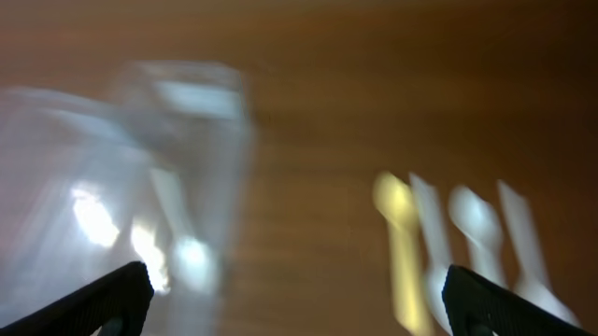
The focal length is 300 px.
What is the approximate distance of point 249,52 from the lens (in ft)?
1.51

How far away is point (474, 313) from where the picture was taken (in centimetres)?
7.9

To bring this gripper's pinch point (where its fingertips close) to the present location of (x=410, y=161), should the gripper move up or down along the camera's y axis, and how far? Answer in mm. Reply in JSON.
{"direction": "up", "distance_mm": 42}

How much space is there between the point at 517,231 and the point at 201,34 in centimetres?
51.0

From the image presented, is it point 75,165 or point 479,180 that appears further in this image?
point 75,165

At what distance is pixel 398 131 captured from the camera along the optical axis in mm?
386

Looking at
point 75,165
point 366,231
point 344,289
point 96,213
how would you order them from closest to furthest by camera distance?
point 344,289, point 366,231, point 96,213, point 75,165

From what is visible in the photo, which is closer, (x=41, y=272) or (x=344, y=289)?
(x=344, y=289)

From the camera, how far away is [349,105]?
40.8 cm

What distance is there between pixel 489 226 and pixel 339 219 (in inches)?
6.45

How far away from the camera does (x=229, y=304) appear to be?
0.33 m

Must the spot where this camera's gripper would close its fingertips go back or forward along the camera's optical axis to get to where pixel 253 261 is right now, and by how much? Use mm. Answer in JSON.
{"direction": "forward", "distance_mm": 245}

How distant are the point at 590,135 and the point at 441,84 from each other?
0.589ft

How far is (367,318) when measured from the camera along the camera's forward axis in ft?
1.01

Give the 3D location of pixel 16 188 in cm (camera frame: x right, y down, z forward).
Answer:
(-37.9, 2.9, 40.6)

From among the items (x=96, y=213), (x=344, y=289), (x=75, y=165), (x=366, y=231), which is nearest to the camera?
(x=344, y=289)

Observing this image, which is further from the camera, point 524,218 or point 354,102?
point 354,102

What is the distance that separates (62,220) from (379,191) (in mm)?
398

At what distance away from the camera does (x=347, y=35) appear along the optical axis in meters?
0.46

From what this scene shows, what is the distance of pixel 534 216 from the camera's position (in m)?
0.33

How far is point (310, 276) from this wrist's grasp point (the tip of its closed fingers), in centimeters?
24.9

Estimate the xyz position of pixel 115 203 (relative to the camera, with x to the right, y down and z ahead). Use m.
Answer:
(-0.230, 0.046, 0.383)

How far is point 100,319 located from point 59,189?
42.3cm

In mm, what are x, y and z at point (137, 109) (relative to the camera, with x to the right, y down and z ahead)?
(-229, -83, 437)

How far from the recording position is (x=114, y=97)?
0.45m

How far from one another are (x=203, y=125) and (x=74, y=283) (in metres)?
0.24

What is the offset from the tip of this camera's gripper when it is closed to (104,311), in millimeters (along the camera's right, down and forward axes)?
(-47, 0, -22)
